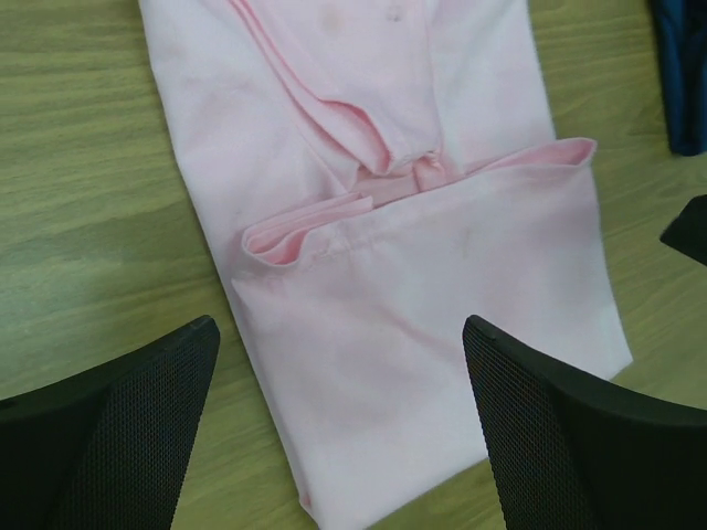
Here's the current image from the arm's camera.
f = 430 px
Is the strip of image to the left of the navy t-shirt at pixel (681, 66) wider than the strip to its right? -> yes
Which direction in the camera image, right or left, would you advise sending the gripper so it ends up farther from the chest? -> left
